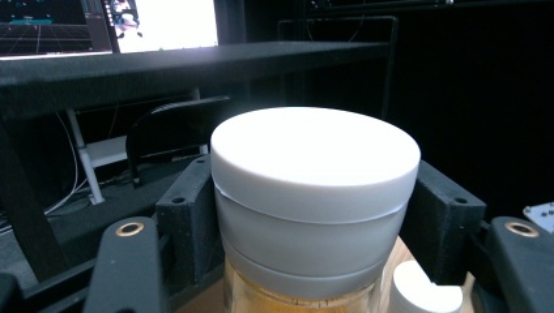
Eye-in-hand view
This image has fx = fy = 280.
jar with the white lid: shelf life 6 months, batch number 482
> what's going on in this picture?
a dark gripper is holding a jar with a big white lid, with a black desk and lit screens in the dim background.
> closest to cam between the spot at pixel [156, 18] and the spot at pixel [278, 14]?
The spot at pixel [278, 14]
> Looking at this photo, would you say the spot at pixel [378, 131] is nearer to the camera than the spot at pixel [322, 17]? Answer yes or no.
Yes
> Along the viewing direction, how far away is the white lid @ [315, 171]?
0.07 m
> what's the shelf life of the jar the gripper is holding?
6 months
